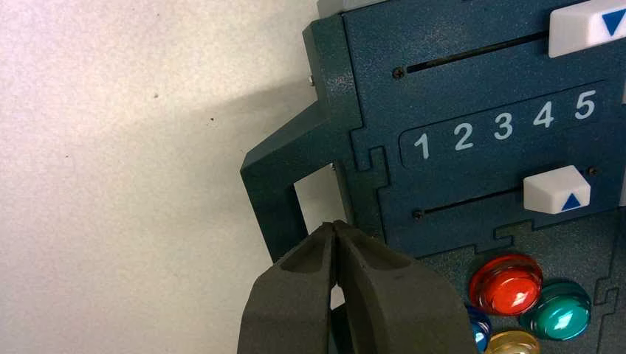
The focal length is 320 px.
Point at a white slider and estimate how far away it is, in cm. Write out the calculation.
Pixel: (557, 190)
Edge pixels: (550, 170), (561, 213)
Apparent size = sqrt((561 - 550)^2 + (213 - 170)^2) = 44 px
Real size: about 1.6 cm
Distance from the camera = focal length * real size / apparent size = 320 * 1.6 / 44 = 11.6 cm
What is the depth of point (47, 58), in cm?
17.4
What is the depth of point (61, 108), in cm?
18.5
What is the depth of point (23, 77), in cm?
17.7
